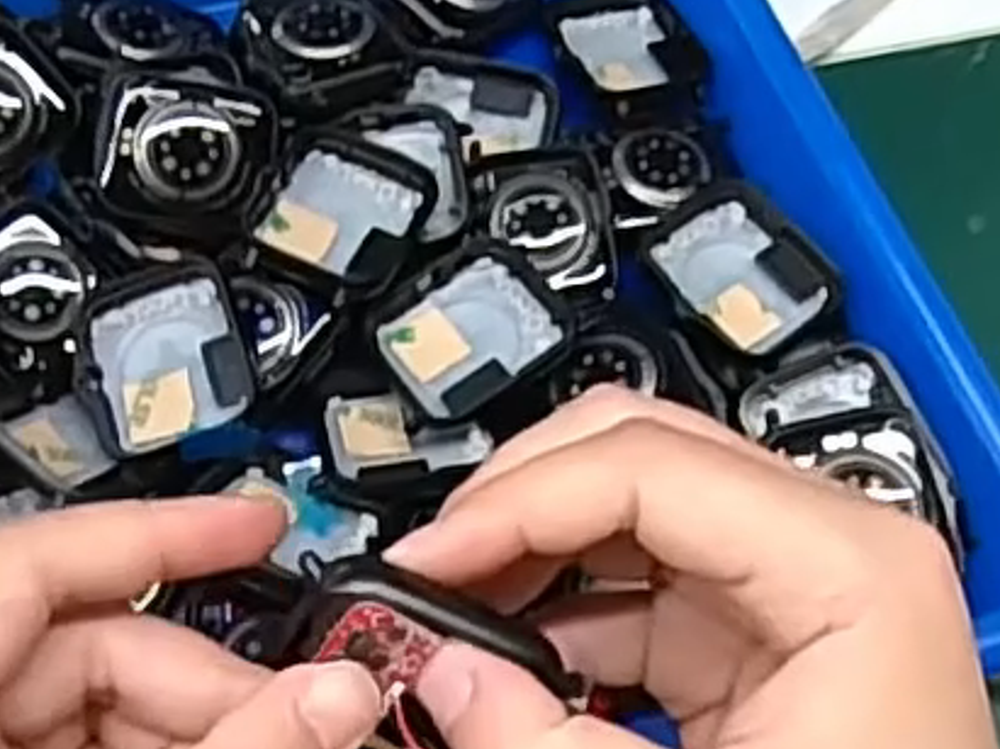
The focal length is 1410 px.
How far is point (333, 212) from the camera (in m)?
0.324
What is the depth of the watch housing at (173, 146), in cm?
33.0
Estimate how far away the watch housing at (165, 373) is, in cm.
31.2
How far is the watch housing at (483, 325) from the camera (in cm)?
32.2
